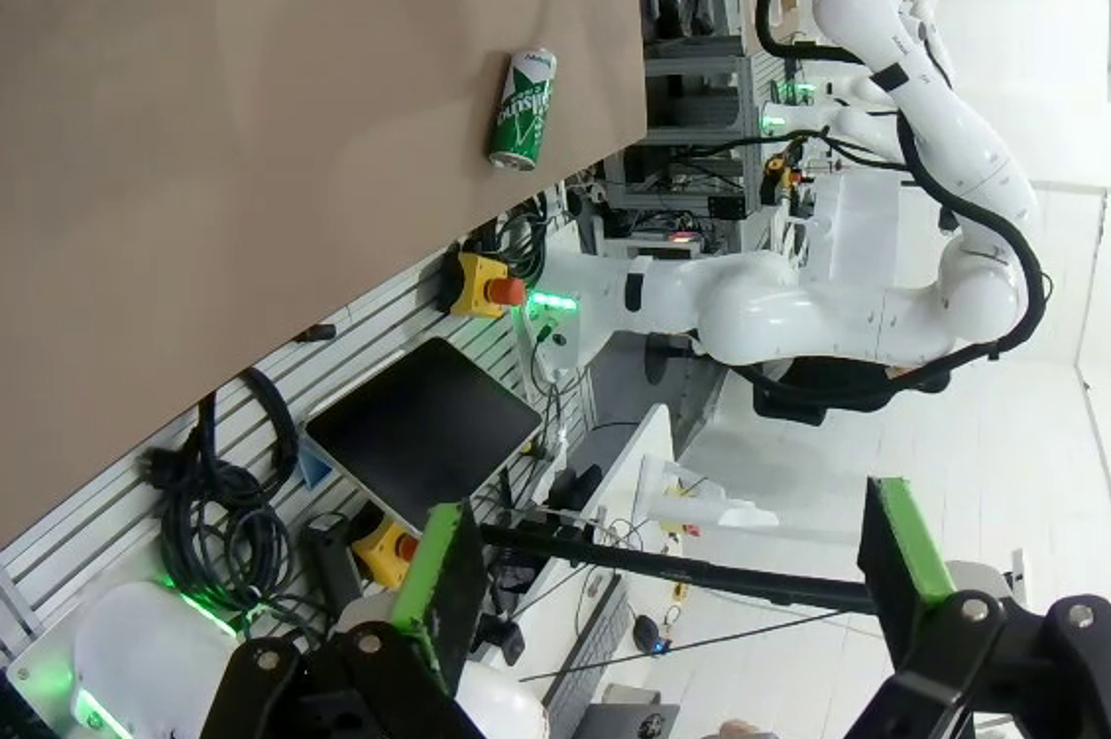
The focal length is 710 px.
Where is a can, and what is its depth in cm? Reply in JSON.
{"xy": [526, 109], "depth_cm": 73.1}
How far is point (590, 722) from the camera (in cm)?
110.3
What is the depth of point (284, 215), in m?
0.495
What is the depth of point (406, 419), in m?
0.760
